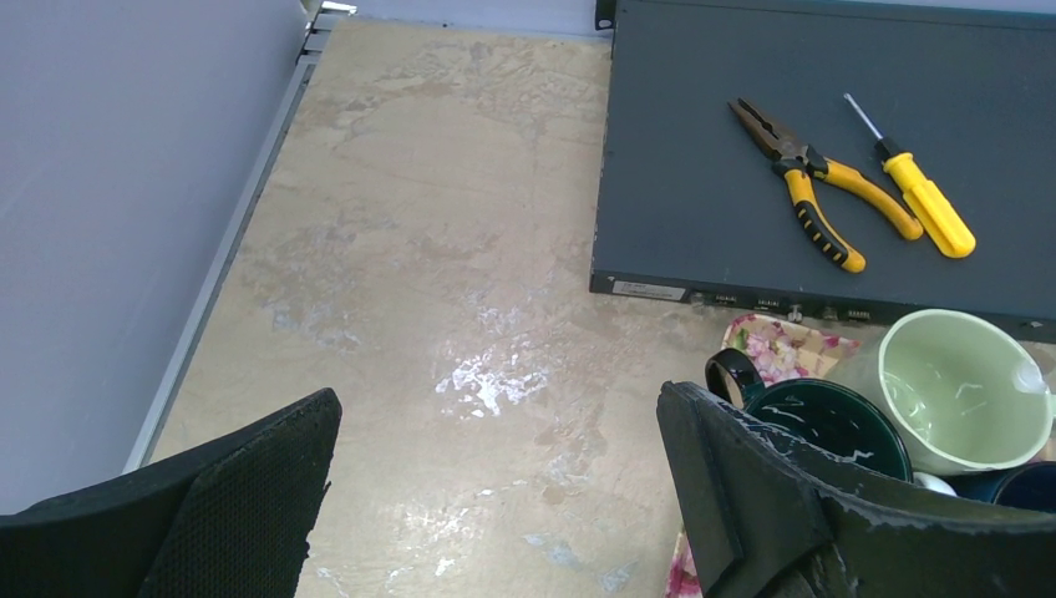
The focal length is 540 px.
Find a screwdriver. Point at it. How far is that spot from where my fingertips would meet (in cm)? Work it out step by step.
Where the fingertips would meet: at (507, 395), depth ≈ 14.8 cm
Screwdriver: at (952, 236), depth ≈ 35.1 cm
Forward = object depth − fingertip depth = 35.1 − 14.8 = 20.3 cm
Right of the fingertips ≈ 28.4 cm
Down from the fingertips ≈ -7.0 cm
Distance = √(forward² + right² + down²) = √(20.3² + 28.4² + (-7.0)²) = 35.6 cm
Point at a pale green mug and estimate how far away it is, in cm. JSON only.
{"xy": [948, 374], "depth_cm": 32.4}
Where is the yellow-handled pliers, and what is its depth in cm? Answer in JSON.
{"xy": [801, 165], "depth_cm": 38.2}
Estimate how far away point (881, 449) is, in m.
0.28
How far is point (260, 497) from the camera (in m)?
0.10
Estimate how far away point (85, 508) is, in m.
0.07
